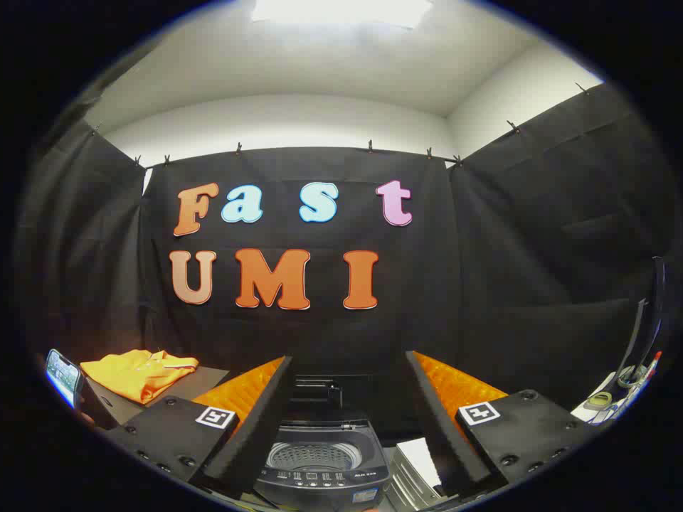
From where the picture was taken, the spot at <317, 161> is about 120.5 cm away.
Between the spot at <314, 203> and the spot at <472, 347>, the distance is 121.1 cm.
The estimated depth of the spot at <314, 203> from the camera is 115.5 cm.
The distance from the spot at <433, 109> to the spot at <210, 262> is 266.2 cm.
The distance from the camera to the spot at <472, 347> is 97.3 cm.
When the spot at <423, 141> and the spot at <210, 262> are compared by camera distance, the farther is the spot at <423, 141>.
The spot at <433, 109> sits 186.1 cm from the camera.
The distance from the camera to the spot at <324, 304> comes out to 107.9 cm.
